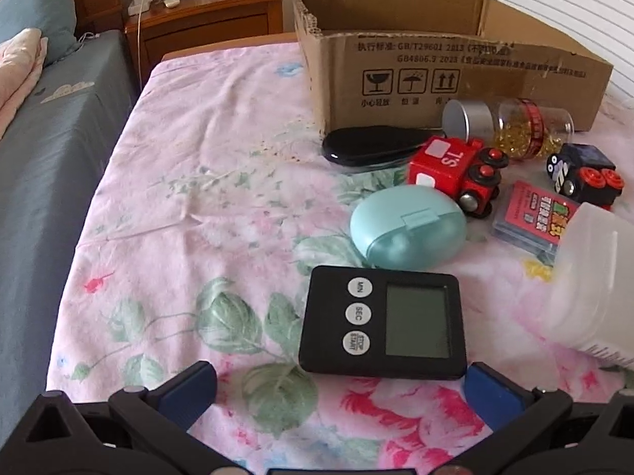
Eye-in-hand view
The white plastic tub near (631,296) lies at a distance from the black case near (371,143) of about 18 centimeters.
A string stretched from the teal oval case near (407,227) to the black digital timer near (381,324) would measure 5 centimeters.
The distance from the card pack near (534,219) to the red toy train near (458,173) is 5 centimeters.
